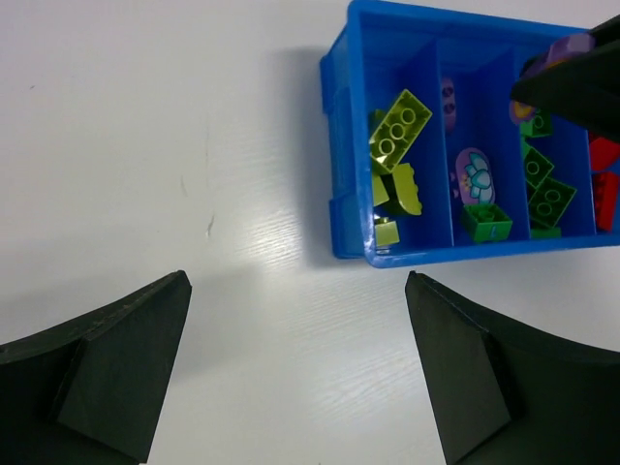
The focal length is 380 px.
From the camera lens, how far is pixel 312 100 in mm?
350

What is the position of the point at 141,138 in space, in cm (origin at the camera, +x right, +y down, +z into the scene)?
(-14.0, -7.7, 30.7)

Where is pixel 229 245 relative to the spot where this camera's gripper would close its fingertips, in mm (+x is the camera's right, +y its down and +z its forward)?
(-65, -8, 174)

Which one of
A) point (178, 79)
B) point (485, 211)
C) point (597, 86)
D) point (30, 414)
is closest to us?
point (30, 414)

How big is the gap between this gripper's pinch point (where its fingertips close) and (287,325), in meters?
0.196

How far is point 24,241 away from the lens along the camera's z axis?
0.921ft

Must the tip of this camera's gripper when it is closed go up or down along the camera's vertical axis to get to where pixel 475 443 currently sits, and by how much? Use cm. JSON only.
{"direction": "down", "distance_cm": 3.1}

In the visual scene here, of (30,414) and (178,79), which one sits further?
(178,79)

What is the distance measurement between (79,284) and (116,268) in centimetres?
2.8

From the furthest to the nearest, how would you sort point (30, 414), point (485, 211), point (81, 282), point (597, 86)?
point (485, 211) → point (81, 282) → point (597, 86) → point (30, 414)

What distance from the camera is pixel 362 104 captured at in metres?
0.275

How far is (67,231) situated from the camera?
0.947ft

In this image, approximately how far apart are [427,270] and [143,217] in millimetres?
265

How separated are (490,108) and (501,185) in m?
0.078

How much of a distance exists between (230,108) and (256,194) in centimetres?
7.8

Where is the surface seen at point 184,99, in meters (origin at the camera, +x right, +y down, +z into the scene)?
(-0.109, -0.112, 0.318)

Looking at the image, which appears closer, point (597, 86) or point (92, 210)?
point (597, 86)

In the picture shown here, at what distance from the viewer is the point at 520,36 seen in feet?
1.068

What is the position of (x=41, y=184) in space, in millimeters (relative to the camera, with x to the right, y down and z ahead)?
(-207, -37, 285)

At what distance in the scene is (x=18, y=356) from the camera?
69 millimetres

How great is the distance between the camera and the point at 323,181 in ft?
1.147

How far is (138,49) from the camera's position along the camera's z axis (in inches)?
12.16

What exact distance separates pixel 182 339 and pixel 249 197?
130 millimetres

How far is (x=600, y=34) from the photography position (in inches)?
9.94

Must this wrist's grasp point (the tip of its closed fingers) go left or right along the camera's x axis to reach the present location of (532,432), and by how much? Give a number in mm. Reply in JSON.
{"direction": "right", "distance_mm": 46}

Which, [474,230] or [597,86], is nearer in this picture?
[597,86]

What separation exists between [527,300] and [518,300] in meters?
0.012
